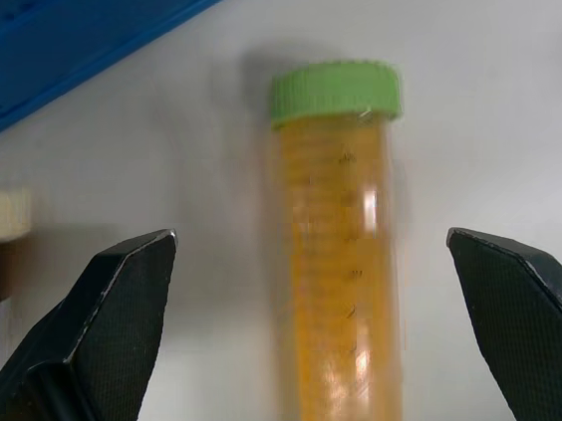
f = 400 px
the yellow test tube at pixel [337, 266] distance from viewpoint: 103 mm.
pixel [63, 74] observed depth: 117 mm.
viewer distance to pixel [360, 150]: 101 mm.
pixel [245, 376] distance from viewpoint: 122 mm.
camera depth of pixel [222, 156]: 123 mm.
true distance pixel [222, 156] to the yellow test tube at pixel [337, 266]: 49 mm.
